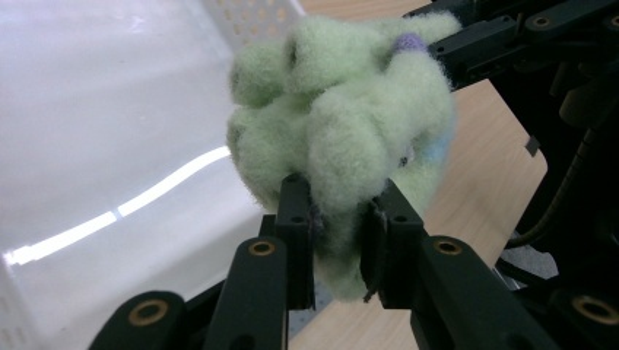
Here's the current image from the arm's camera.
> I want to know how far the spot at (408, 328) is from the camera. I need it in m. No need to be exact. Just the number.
0.26
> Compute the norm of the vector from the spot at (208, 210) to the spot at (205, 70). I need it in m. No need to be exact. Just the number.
0.12
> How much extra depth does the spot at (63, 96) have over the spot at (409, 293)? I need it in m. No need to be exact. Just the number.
0.13
